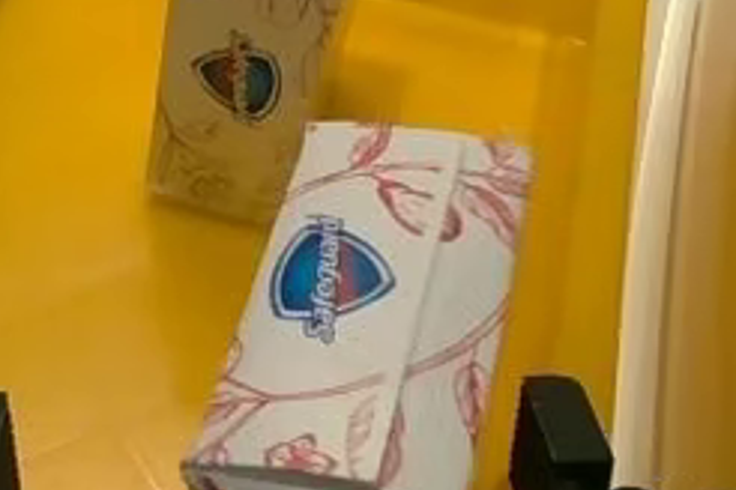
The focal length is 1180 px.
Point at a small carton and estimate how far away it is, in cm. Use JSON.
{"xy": [357, 368], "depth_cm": 14.4}
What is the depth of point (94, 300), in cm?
27.4
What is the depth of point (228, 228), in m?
0.288
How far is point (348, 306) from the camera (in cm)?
15.0
